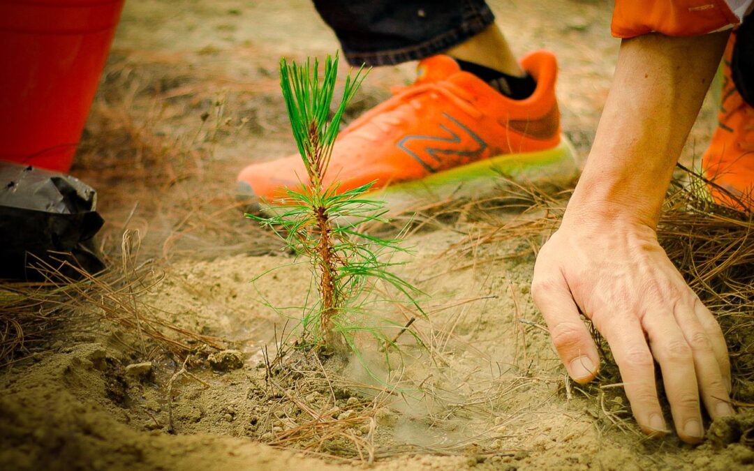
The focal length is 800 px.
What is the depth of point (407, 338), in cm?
52.0
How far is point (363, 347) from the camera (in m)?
0.505
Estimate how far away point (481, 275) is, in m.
0.562
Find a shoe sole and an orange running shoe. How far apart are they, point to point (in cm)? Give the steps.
Shoe sole: pixel (468, 181), depth ≈ 66.4 cm
Orange running shoe: pixel (437, 141), depth ≈ 65.7 cm
Gap across the image ≈ 4.1 cm
Depth gap = 66.4 − 65.7 = 0.7 cm
Straight-line distance = √(gap across the image² + depth gap²) = √(4.1² + 0.7²) = 4.2 cm
